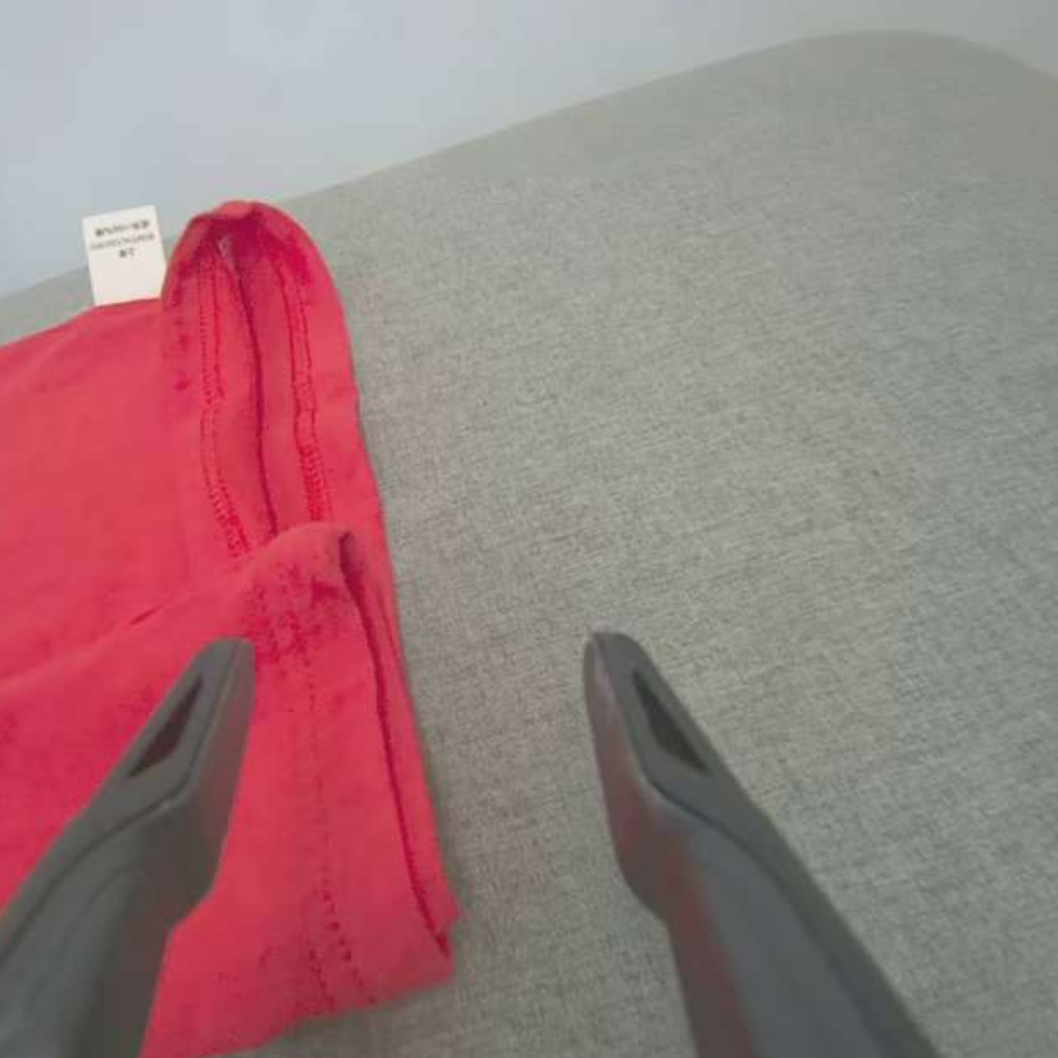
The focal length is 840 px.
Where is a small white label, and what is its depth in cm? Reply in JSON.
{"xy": [124, 230], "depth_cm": 28.0}
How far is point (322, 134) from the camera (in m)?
0.47
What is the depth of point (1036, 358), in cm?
19.5
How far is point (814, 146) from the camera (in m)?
0.28
